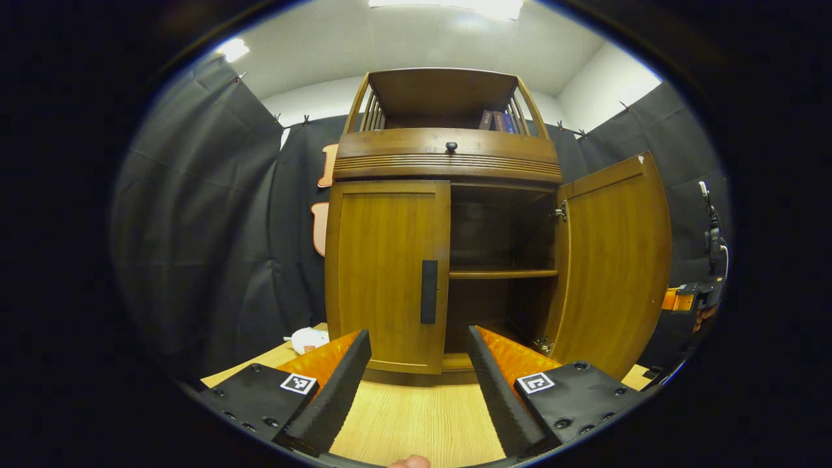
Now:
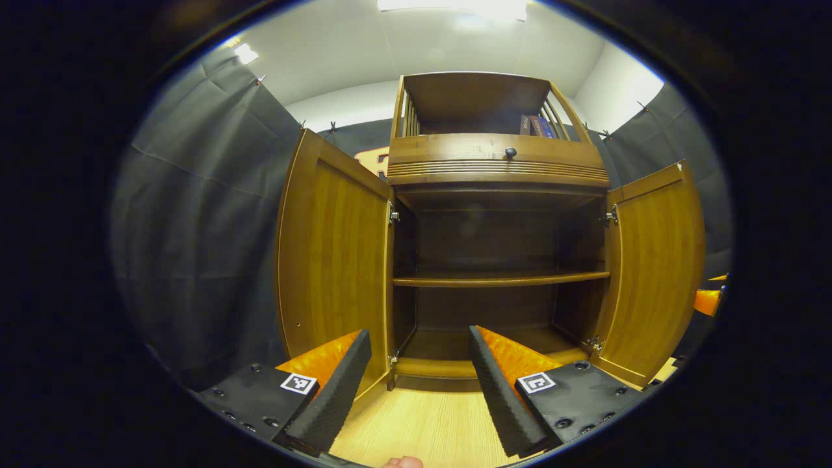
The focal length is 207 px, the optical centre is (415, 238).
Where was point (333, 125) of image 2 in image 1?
[306, 118]
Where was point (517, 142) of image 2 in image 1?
[464, 136]
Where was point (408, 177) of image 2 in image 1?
[352, 170]
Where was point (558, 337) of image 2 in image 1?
[513, 334]
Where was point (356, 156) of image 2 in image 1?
[324, 149]
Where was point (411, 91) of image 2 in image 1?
[375, 86]
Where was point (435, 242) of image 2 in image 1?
hidden
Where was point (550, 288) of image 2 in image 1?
[506, 284]
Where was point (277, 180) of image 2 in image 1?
[247, 172]
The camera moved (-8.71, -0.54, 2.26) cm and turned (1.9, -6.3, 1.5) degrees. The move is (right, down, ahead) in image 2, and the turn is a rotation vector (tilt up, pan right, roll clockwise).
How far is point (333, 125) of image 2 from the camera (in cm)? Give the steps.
In image 1: (306, 118)
Lens distortion: too large to triangulate
Depth by eye ≈ 111.3 cm
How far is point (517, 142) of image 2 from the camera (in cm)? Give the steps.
In image 1: (464, 136)
Lens distortion: too large to triangulate
Depth by eye ≈ 40.5 cm
